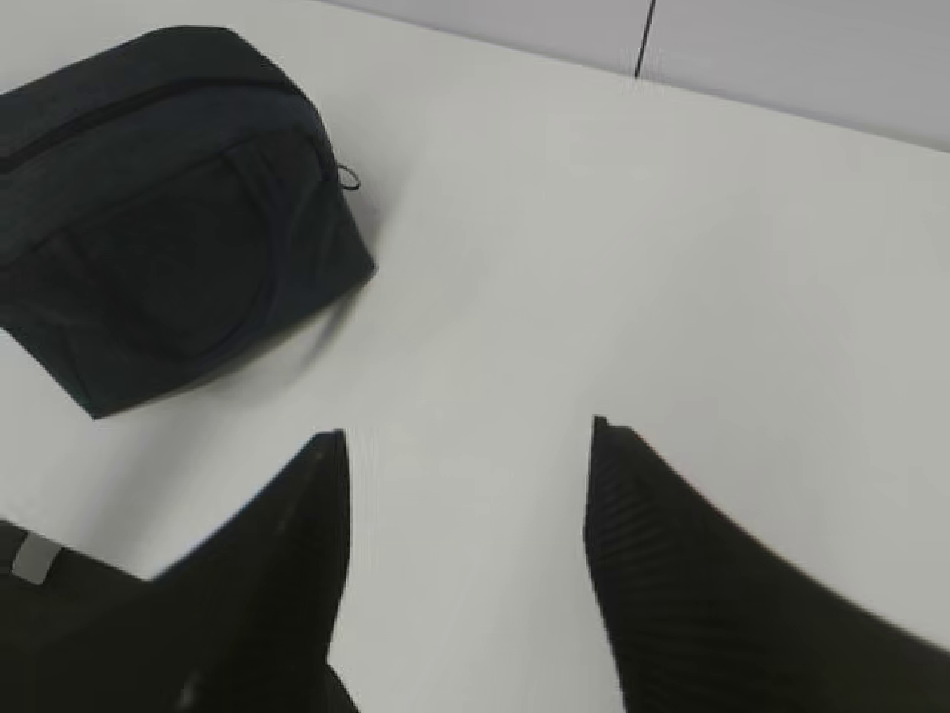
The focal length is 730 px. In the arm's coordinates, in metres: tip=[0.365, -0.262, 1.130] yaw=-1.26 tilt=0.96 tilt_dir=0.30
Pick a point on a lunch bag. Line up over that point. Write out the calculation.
Lunch bag: at (165, 208)
Going straight down, the gripper lands at: (453, 685)
Gap right in the picture ≈ -0.161 m
Gap up in the picture ≈ 0.230 m
Picture right, in the arm's axes = (cos(yaw), sin(yaw)) = (cos(-1.26), sin(-1.26)) = (0.306, -0.952)
Picture up, in the arm's axes = (-sin(yaw), cos(yaw)) = (0.952, 0.306)
Move = gap right × picture right + gap up × picture up = -0.161 × (0.306, -0.952) + 0.230 × (0.952, 0.306) = (0.170, 0.224) m
Goal = tip + move = (0.365, -0.262) + (0.170, 0.224) = (0.535, -0.038) m
Length of the move = √(0.170² + 0.224²) = 0.281 m
Lined up before the move (within 0.02 m)? 0.281 ≥ 0.02, so no
